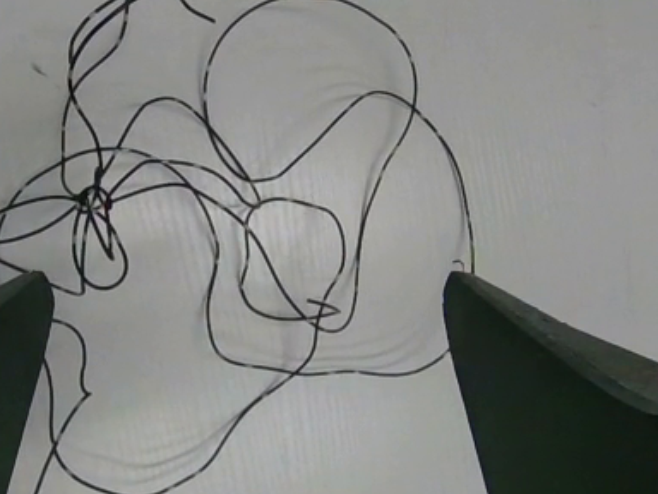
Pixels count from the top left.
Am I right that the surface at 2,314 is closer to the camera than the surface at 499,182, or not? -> Yes.
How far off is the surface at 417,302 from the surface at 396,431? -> 6.5 centimetres.
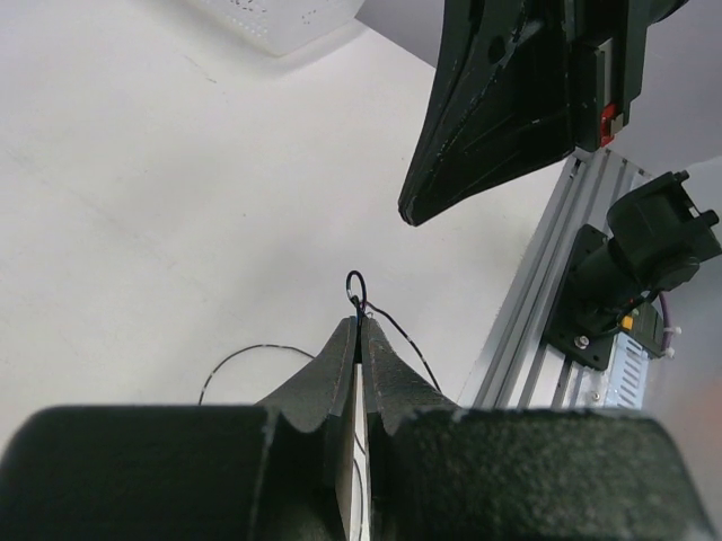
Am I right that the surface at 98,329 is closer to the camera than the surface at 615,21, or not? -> No.
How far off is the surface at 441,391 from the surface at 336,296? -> 12.5 centimetres.
